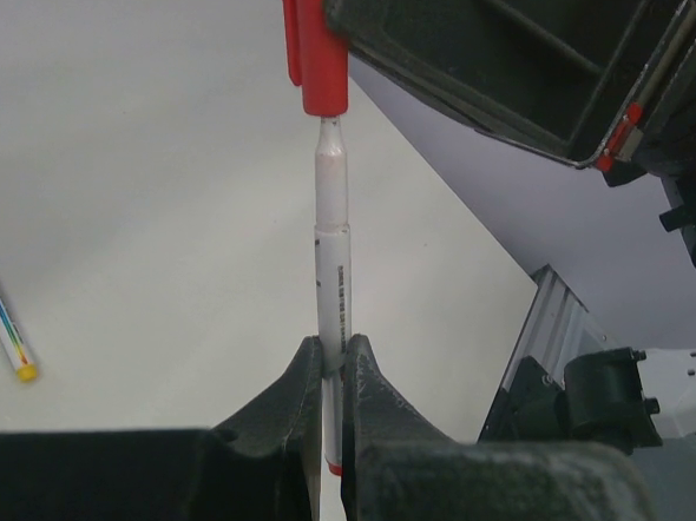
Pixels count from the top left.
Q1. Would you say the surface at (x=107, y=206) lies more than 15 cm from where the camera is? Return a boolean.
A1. True

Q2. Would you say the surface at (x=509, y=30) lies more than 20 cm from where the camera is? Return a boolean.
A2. False

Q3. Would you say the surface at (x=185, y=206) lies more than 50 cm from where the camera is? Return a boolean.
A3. False

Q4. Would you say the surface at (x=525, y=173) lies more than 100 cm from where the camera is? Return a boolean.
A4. False

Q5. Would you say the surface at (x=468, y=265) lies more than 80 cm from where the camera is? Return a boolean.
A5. False

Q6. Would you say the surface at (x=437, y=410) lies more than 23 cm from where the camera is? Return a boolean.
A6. True

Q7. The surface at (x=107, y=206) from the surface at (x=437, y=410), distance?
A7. 34.5 cm

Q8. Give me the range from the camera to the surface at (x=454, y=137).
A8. 67.2 cm

